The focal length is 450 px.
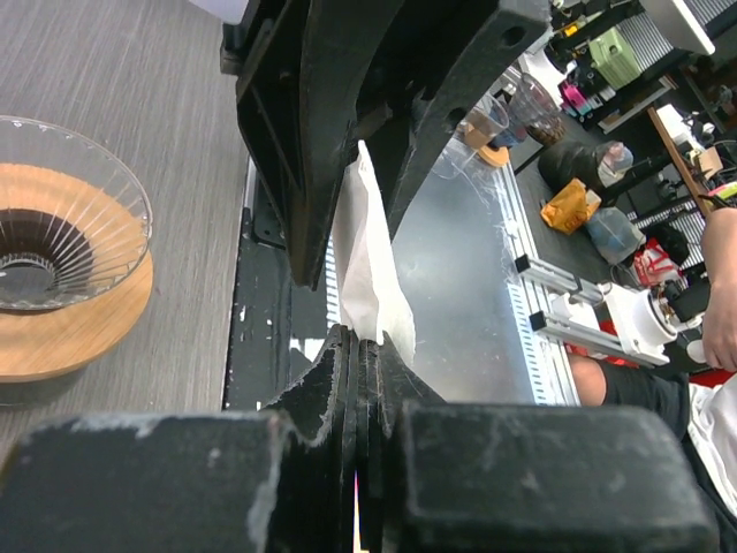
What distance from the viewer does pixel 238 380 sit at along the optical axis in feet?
1.357

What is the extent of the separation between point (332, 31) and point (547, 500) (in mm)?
120

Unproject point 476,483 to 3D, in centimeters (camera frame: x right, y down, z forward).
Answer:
(0.7, 1.4, 3.1)

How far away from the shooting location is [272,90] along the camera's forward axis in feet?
0.534

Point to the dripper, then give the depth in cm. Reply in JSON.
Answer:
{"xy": [69, 226], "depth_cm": 24.3}

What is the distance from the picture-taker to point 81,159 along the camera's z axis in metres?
0.227

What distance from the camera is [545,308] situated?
810 millimetres

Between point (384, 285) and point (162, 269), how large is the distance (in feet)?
1.110

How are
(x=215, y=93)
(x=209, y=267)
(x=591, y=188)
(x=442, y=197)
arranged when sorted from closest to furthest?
(x=209, y=267), (x=215, y=93), (x=442, y=197), (x=591, y=188)

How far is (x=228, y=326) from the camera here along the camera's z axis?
43.3 cm

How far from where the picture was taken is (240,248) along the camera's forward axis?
48.1 cm

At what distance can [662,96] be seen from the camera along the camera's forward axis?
4133 millimetres

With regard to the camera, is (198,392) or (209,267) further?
(209,267)

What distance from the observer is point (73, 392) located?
334mm

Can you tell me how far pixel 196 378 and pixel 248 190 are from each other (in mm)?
229

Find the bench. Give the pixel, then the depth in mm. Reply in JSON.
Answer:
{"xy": [138, 92], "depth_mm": 492}

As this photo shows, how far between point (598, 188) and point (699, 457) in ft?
8.343

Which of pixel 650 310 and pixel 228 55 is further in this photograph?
pixel 650 310

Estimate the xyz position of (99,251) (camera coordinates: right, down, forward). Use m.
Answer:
(-0.144, -0.014, 0.239)
